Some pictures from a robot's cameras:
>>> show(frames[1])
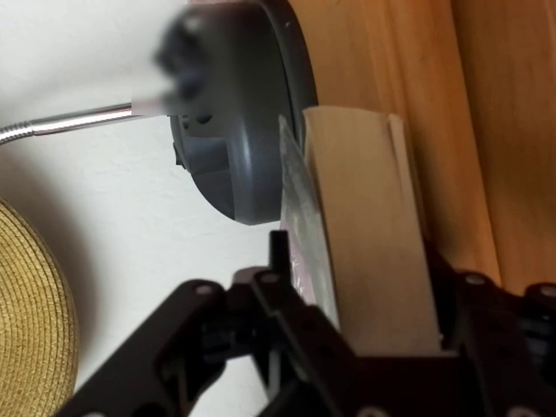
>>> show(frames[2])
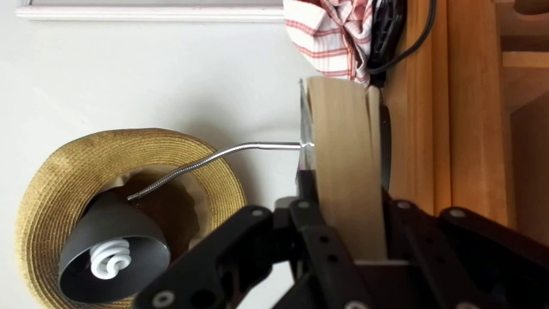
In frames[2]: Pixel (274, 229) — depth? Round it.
About 12 cm.
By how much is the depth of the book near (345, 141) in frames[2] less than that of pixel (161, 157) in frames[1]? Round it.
26 cm.
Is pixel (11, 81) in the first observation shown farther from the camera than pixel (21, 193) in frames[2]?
No.
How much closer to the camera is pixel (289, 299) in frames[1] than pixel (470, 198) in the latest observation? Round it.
16 cm.
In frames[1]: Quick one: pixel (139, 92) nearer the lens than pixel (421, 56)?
No.
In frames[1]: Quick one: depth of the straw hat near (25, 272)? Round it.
About 33 cm.
